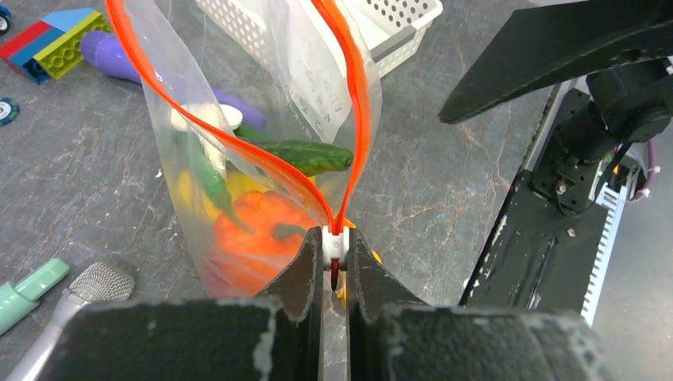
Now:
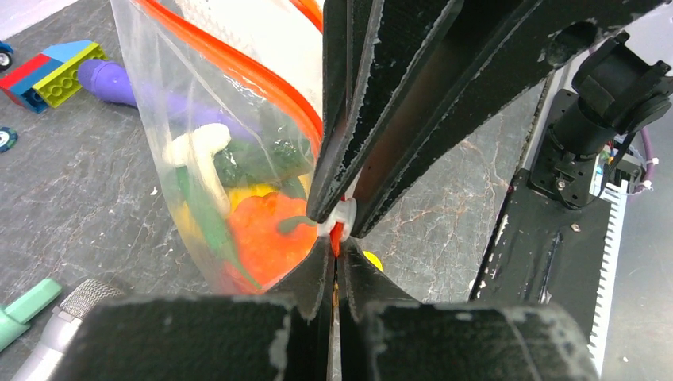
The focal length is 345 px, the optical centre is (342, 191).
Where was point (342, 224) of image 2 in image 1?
moved
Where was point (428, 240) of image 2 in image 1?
[427, 237]
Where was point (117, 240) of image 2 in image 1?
[123, 221]
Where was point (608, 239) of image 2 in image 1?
[601, 245]
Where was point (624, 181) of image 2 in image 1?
[623, 188]
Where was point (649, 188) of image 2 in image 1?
[647, 196]
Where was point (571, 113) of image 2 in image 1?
[579, 116]
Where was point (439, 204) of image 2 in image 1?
[440, 201]
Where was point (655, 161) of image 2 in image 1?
[657, 169]
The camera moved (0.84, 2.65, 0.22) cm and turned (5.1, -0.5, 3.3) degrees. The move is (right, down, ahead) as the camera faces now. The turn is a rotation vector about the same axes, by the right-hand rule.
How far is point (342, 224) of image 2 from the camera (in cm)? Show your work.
Same point in image 1: it moved, so can't triangulate
Estimated depth ≈ 11.1 cm
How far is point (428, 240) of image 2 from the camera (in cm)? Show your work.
Same point in image 1: (427, 237)
Lens distortion: small
Without the rotation = (427, 237) rotated by (-5.1, 0.5, -3.3) degrees = (435, 264)
Disparity in y = 264 − 240 = 24 px
Pixels from centre = 264 − 191 = 73 px
Depth = (focal length × move down − pixels from centre × move ahead) ÷ disparity = (345 × 2.65 − 73 × 0.22) ÷ 24 = (914.25 − 16.06) ÷ 24 = 898.19 ÷ 24 = 37.4 cm
